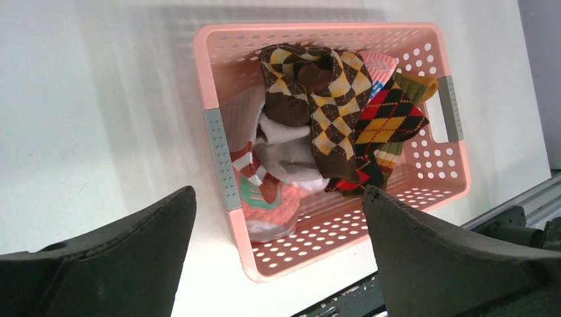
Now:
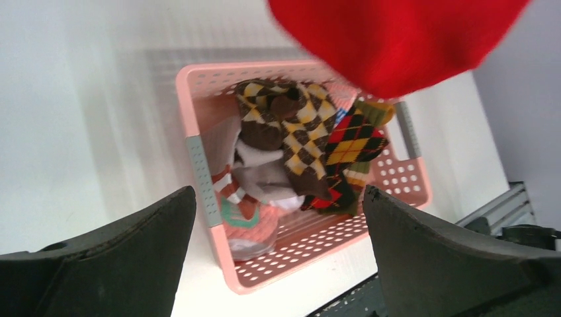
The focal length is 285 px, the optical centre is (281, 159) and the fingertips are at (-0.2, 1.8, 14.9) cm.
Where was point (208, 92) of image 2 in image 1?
[230, 58]
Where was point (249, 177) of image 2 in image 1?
[272, 155]
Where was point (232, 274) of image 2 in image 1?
[251, 261]
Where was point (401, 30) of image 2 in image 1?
out of view
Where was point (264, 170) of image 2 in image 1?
[289, 147]
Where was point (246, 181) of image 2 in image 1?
[268, 160]
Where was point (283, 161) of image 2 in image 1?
[310, 139]
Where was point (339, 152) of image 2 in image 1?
[371, 131]
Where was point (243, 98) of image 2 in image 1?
[268, 65]
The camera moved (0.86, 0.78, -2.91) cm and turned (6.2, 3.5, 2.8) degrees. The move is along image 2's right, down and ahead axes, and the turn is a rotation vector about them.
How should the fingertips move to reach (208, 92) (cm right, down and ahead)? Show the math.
Same point in image 1: (230, 58)
Lens distortion: small
With the camera's turn undone = (230, 58) rotated by (-6.2, -3.5, -2.8) degrees = (210, 93)
Shift in x = 210 - 208 = 2 px, too small to triangulate
Depth ≈ 31.3 cm
Right of the camera = (x - centre x) * depth / focal length = (208 - 281) * 31.3 / 285 = -8.0 cm
Down from the camera = (y - centre y) * depth / focal length = (92 - 159) * 31.3 / 285 = -7.4 cm
From the fingertips = (right, down, depth) - fingertips = (-8.0, -7.4, 31.3) - (-0.2, 1.8, 14.9) = (-7.8, -9.2, 16.4) cm
Between the fingers? no
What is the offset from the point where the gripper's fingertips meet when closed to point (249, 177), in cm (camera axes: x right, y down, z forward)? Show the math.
Same point in image 1: (272, 155)
Lens distortion: small
With the camera's turn undone = (272, 155) rotated by (-6.2, -3.5, -2.8) degrees = (255, 187)
Shift in y = 187 - 177 = 10 px
Pixels from centre = 187 - 159 = 28 px
Depth = (focal length * move down - pixels from centre * move ahead) / shift = (285 * 0.78 - 28 * (-2.91)) / 10 = (222.3 - (-81.48)) / 10 = 303.78 / 10 = 30.4 cm
Right of the camera = (x - centre x) * depth / focal length = (249 - 281) * 30.4 / 285 = -3.4 cm
Down from the camera = (y - centre y) * depth / focal length = (177 - 159) * 30.4 / 285 = 1.9 cm
From the fingertips = (right, down, depth) - fingertips = (-3.4, 1.9, 30.4) - (-0.2, 1.8, 14.9) = (-3.2, 0.1, 15.5) cm
Between the fingers? no
